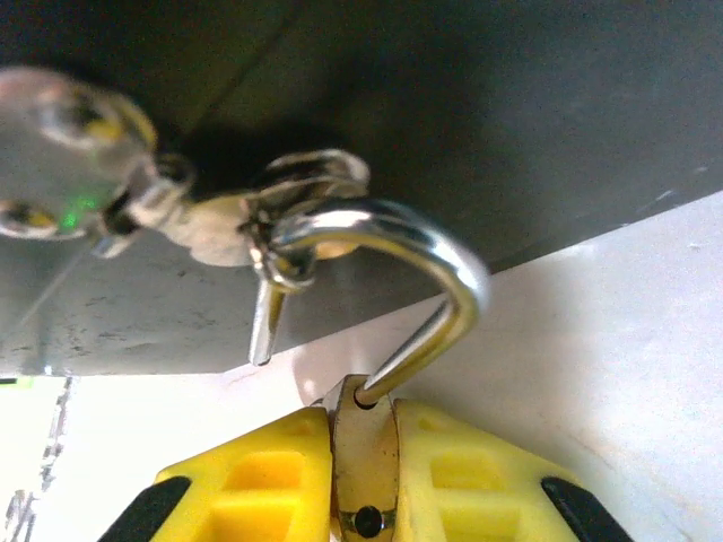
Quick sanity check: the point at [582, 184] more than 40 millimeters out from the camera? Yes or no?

Yes.

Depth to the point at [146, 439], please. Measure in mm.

195 millimeters.

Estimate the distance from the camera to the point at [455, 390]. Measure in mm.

93 millimeters.

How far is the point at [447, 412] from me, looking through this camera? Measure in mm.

94 millimeters.

